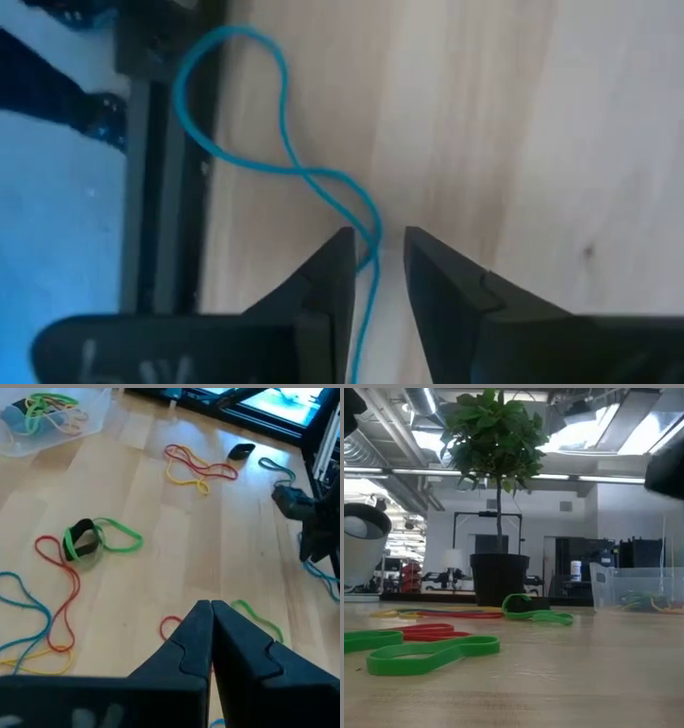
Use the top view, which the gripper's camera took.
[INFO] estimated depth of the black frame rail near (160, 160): 11 cm
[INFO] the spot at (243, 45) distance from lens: 10 cm
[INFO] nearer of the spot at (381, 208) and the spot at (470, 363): the spot at (470, 363)
